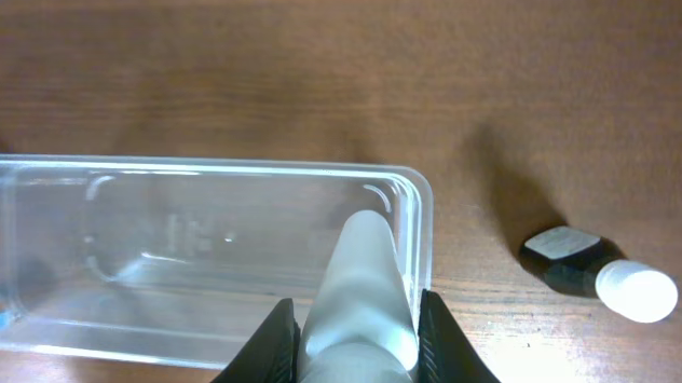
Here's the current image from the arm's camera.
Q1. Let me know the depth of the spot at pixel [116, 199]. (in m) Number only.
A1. 0.330

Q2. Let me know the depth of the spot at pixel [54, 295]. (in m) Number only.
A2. 0.342

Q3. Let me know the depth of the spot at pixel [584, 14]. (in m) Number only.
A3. 0.286

